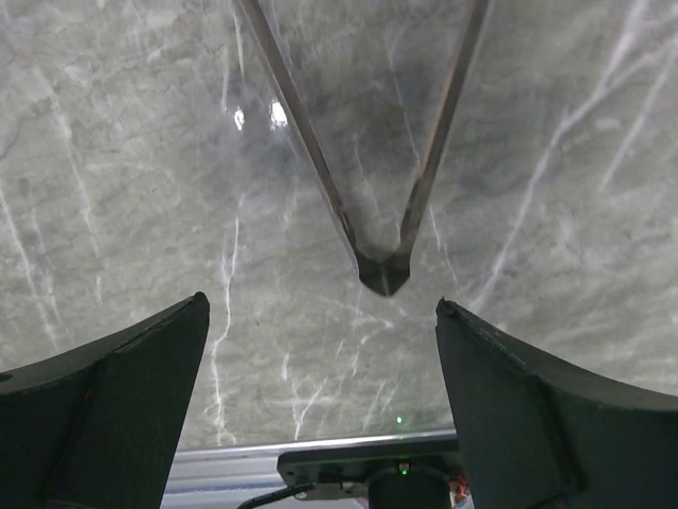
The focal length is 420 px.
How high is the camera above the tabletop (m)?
0.160
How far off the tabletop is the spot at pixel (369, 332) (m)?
0.000
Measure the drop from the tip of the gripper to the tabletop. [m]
0.055
